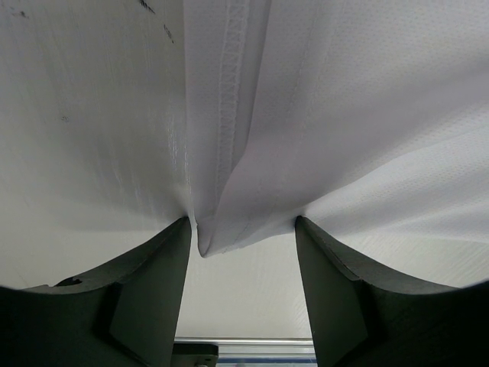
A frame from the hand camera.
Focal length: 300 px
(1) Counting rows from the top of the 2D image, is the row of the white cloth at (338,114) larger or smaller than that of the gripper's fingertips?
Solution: Smaller
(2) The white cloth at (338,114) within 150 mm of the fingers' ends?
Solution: Yes
